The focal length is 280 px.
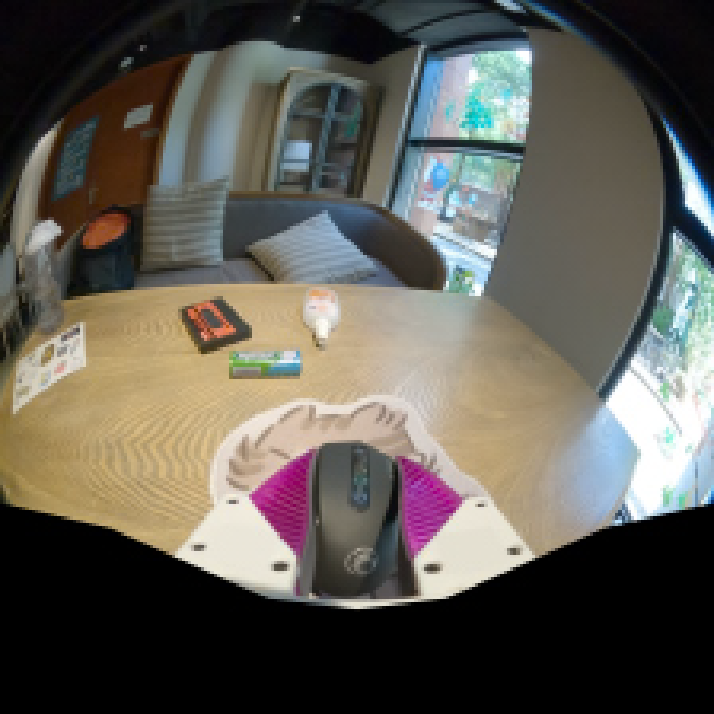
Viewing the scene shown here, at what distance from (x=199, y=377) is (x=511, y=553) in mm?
337

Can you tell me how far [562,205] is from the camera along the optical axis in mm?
673

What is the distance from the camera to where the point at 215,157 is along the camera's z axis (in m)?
1.657

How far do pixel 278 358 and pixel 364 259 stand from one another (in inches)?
39.57

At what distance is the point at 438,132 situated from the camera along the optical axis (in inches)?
52.95

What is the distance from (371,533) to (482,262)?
5.067 feet

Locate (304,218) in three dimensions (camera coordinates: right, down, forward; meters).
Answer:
(-0.262, -0.679, 1.245)

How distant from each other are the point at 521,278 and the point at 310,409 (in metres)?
1.011

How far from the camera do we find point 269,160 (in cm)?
175.0

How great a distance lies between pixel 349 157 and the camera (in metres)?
1.995

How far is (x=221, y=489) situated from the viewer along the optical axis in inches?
7.73

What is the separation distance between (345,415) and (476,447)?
0.156 metres

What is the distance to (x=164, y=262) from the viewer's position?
3.224ft

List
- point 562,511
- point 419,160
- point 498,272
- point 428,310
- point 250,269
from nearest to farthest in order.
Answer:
point 562,511 → point 428,310 → point 498,272 → point 250,269 → point 419,160

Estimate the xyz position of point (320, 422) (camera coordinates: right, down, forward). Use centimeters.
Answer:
(-3.8, 6.9, 28.2)

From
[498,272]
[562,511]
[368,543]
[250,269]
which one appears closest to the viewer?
[368,543]

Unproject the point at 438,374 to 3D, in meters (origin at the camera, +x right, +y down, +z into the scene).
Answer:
(0.117, 0.027, 0.393)

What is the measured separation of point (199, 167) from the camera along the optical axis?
5.406 feet

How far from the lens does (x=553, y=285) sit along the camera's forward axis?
2.631ft

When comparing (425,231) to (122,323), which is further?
(425,231)

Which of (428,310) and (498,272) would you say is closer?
(428,310)

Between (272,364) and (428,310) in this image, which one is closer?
(272,364)

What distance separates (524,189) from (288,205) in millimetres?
1067
